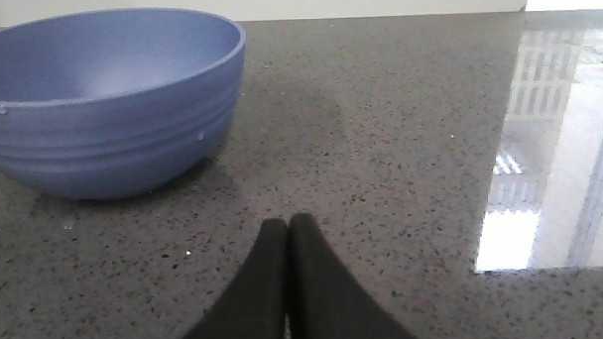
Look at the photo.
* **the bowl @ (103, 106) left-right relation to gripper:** left
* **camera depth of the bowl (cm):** 18.9
